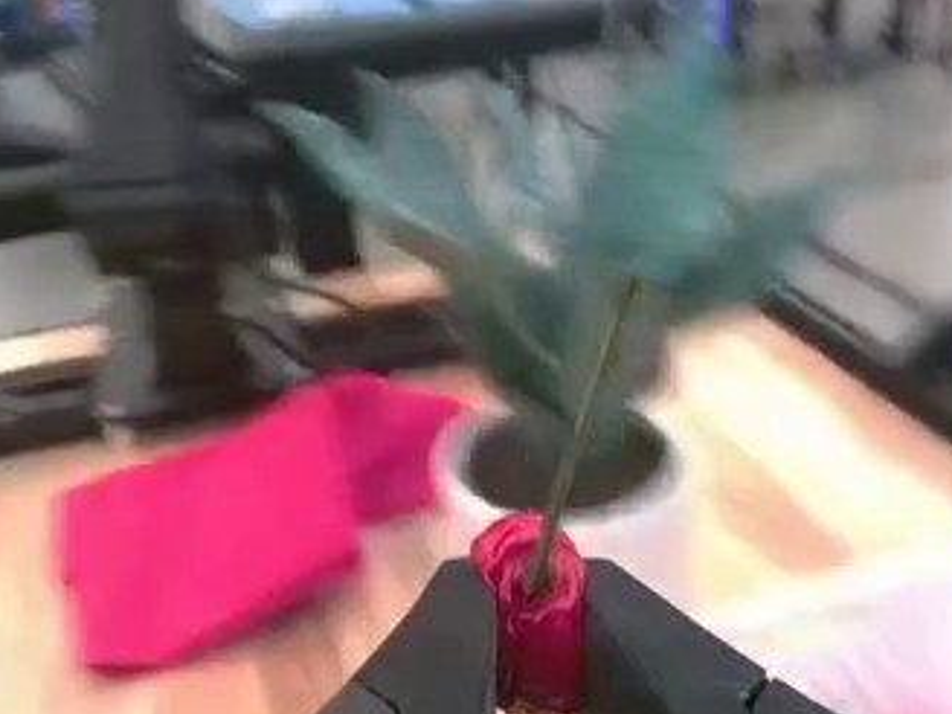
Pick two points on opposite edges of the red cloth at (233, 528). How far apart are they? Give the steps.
True size ≈ 19.4 cm
Edges: (70, 600), (434, 440)
Size in the image = sqrt((434 - 70)^2 + (600 - 440)^2) = 398 px
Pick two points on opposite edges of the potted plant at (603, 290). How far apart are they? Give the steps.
True size ≈ 13.1 cm
Edges: (464, 352), (831, 190)
Size in the image = sqrt((831 - 464)^2 + (352 - 190)^2) = 401 px
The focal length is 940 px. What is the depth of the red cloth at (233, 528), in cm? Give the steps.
Distance = focal length * true size / size in the image = 940 * 19.4 / 398 = 45.8 cm
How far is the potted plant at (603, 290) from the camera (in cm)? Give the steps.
Distance = focal length * true size / size in the image = 940 * 13.1 / 401 = 30.7 cm
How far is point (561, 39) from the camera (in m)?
0.972
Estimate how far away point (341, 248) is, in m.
0.940
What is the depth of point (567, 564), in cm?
10.3
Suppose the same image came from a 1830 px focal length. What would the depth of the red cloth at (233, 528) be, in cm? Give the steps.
Distance = focal length * true size / size in the image = 1830 * 19.4 / 398 = 89.2 cm
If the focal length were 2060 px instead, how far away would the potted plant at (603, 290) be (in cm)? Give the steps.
Distance = focal length * true size / size in the image = 2060 * 13.1 / 401 = 67.3 cm
